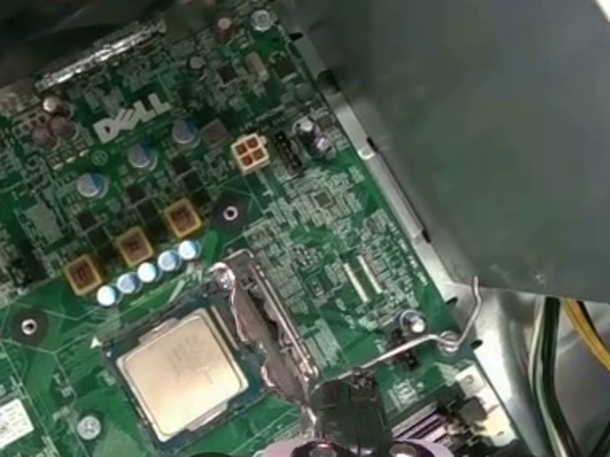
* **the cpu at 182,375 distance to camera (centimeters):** 20
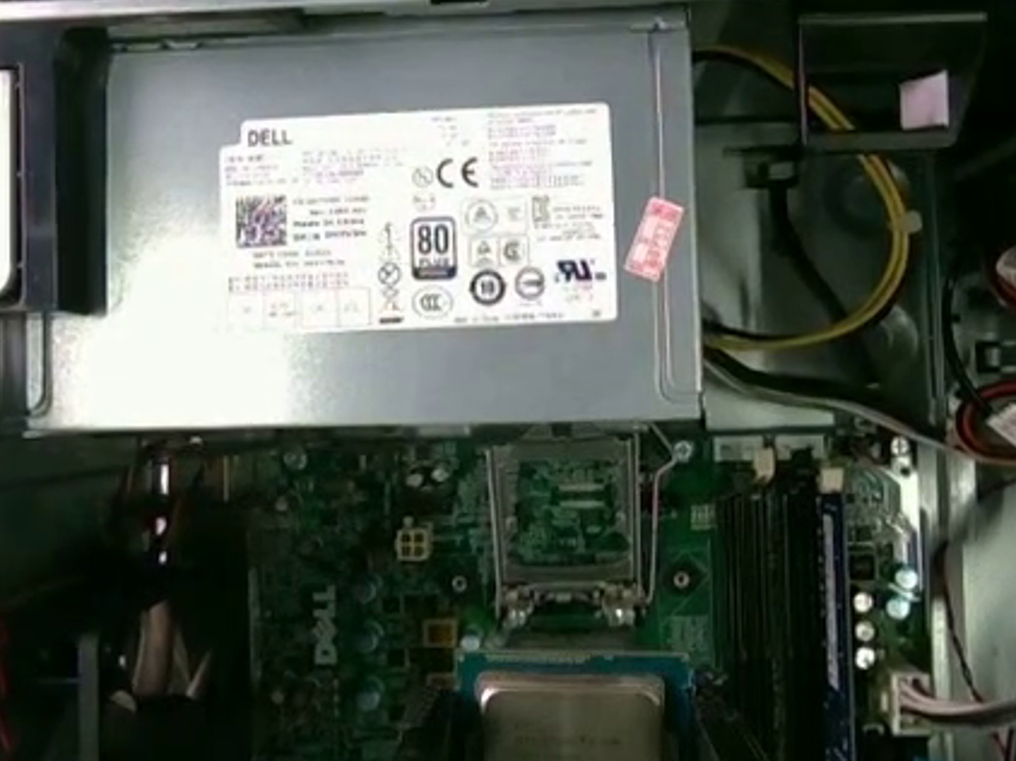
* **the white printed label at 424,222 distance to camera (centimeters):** 19
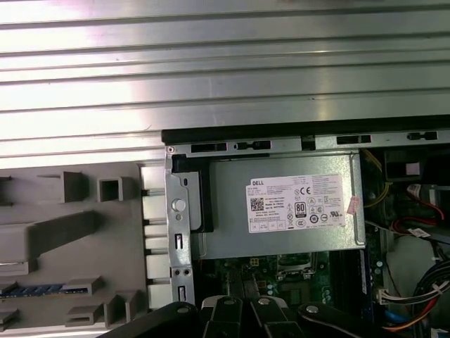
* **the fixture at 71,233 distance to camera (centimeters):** 31
